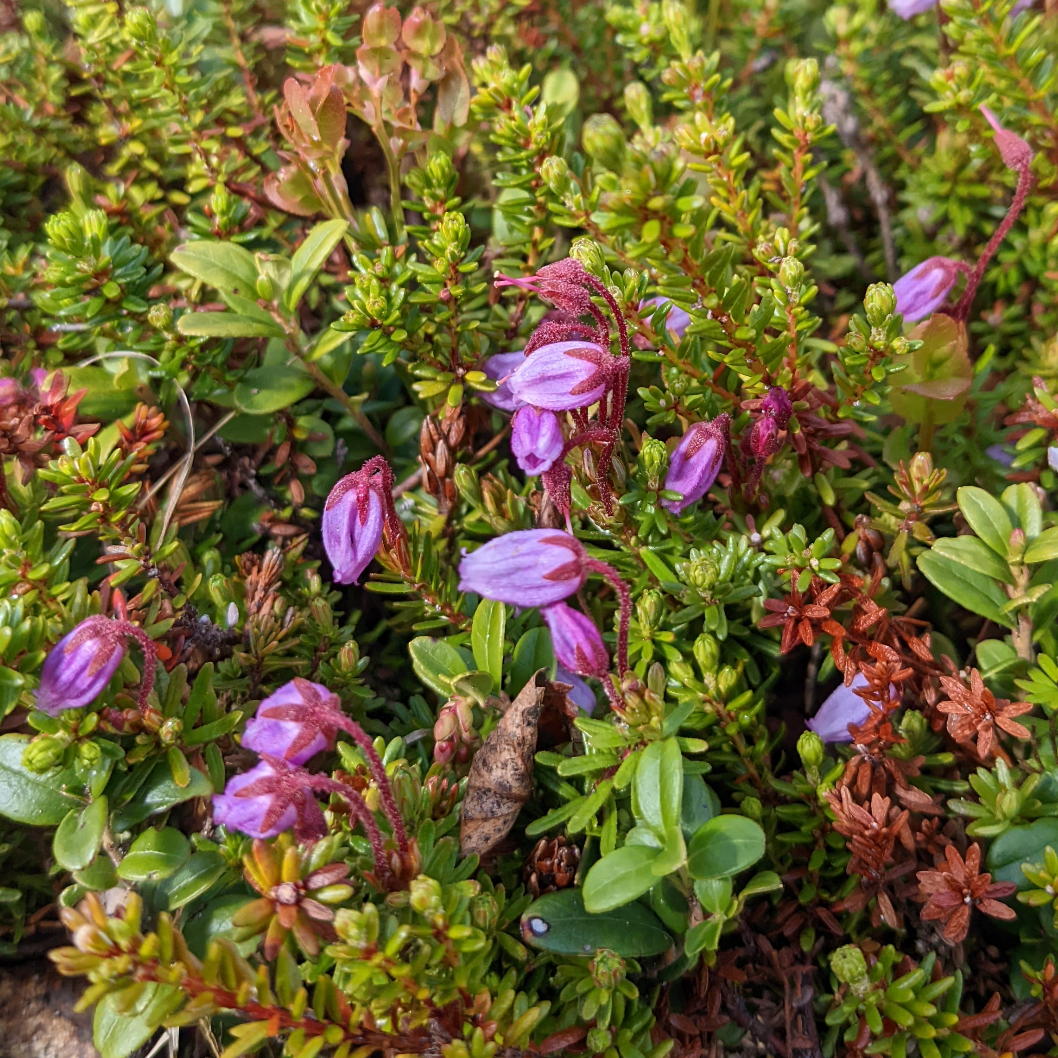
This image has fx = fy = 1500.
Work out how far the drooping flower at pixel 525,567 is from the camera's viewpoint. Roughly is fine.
5 inches
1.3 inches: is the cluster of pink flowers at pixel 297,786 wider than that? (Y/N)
N
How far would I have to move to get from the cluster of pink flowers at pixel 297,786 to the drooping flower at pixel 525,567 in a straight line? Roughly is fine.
1 inch
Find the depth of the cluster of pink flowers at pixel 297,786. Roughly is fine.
4 inches
